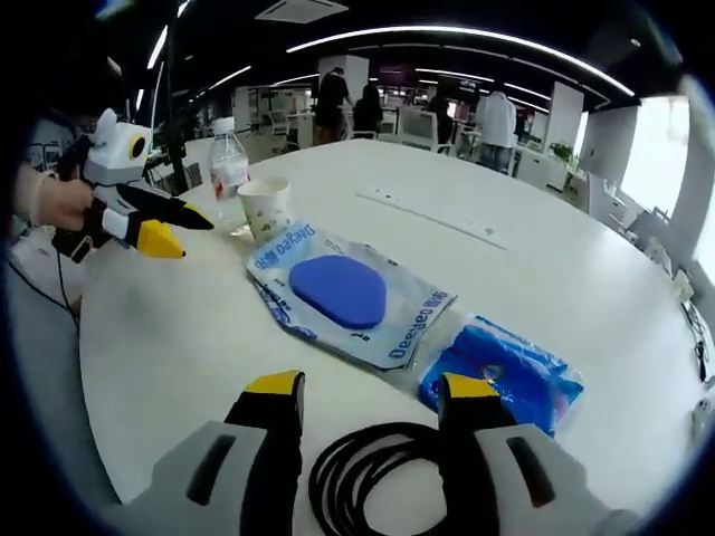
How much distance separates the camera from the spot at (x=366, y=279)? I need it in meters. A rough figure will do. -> I'd estimate 0.24 meters.
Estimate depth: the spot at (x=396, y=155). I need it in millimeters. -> I'd say 746 millimeters.
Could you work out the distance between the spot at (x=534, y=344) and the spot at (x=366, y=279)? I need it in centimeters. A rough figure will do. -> That's roughly 19 centimeters.
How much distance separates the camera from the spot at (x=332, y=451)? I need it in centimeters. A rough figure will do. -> Depth: 12 centimeters.
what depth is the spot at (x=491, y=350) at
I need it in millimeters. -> Approximately 157 millimeters.
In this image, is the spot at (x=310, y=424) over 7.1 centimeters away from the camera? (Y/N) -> Y
